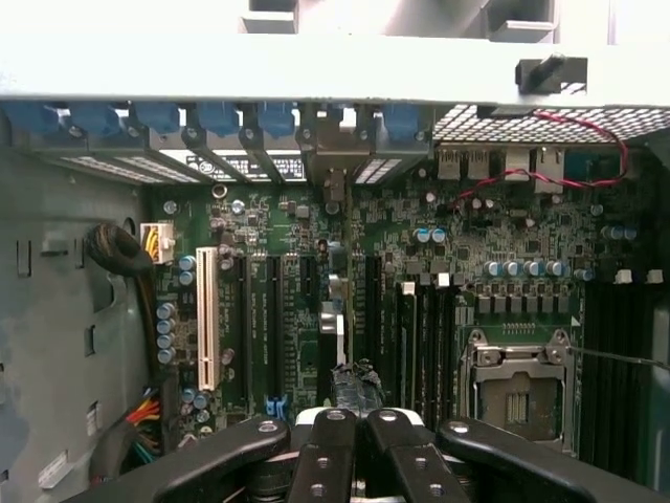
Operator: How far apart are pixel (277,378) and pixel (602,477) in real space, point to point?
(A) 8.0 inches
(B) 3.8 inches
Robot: A
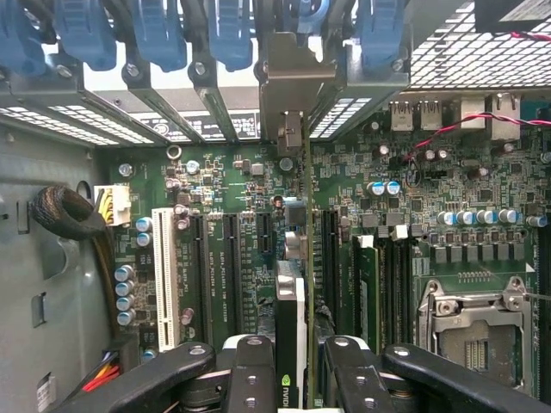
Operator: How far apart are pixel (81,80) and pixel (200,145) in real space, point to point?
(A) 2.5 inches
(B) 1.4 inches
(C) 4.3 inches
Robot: C
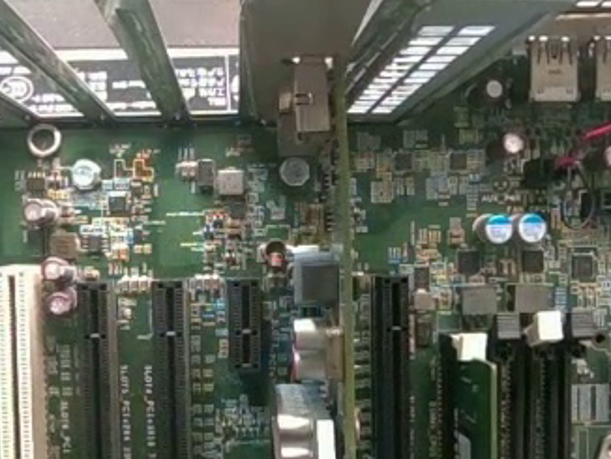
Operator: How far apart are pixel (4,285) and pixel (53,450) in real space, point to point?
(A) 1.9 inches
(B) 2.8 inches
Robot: A
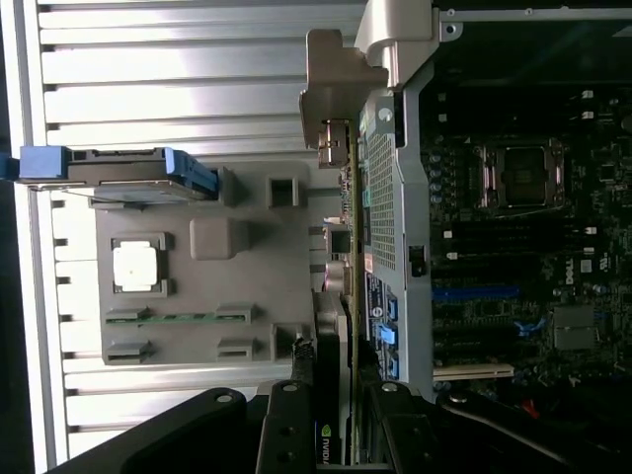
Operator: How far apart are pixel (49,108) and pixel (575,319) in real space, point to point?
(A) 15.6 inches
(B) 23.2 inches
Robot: B
